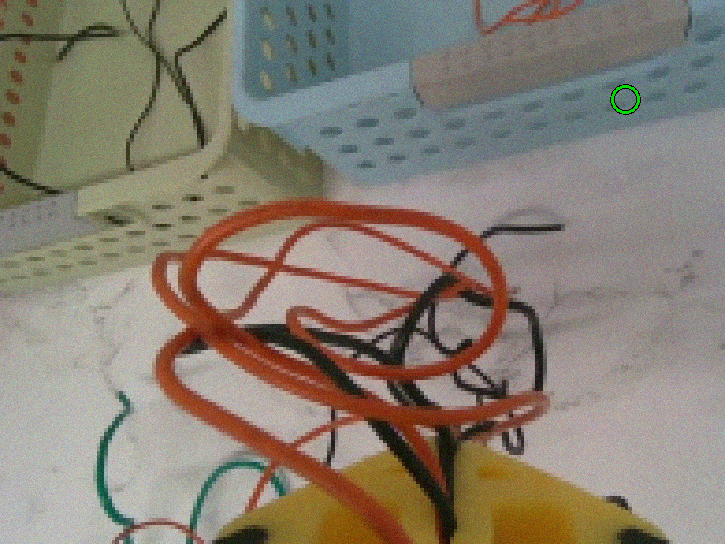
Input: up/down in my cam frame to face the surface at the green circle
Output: up
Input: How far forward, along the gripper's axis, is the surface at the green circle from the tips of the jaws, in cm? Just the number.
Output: 13.9
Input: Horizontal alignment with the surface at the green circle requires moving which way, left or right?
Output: right
